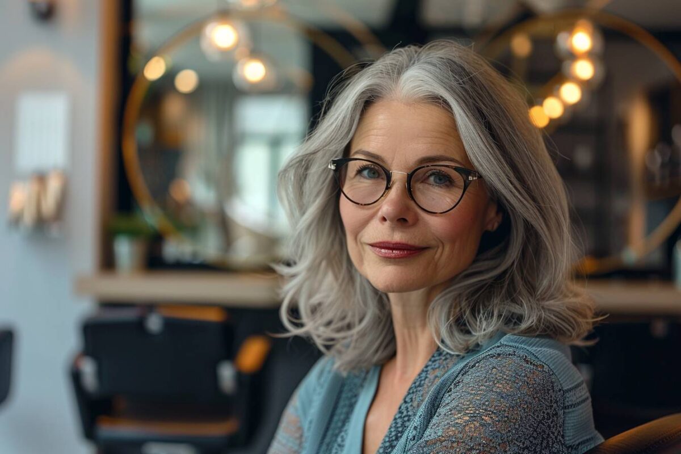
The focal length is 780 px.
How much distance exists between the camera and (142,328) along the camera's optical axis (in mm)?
2635

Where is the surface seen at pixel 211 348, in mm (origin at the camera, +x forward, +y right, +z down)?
(2621, -432, 409)

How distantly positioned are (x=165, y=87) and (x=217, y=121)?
329 mm

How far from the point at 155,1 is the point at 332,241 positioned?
9.58 feet

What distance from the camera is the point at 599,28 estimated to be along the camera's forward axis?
12.6ft

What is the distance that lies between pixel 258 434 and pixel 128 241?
1101mm

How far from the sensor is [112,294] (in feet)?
11.6

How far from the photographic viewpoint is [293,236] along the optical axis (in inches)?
60.4

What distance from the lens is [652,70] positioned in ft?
12.6

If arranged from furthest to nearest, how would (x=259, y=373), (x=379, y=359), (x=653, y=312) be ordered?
(x=653, y=312)
(x=259, y=373)
(x=379, y=359)

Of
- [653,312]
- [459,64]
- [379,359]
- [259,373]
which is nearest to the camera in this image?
[459,64]

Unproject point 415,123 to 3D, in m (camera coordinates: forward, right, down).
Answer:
(1.24, 0.12, -0.16)

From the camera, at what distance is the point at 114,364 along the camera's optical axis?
2691mm

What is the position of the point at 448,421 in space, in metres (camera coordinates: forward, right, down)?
(0.99, 0.14, 0.25)

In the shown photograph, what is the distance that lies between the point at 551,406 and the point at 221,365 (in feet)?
5.84

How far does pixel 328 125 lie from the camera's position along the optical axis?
1.38 metres

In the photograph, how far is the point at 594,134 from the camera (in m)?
3.82

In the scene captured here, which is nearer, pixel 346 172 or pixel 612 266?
pixel 346 172

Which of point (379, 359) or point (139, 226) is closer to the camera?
point (379, 359)

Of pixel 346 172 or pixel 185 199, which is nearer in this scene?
pixel 346 172

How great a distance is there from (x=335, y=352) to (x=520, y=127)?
0.57 metres

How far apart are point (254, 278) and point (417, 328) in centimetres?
240

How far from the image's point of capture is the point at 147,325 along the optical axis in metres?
2.63
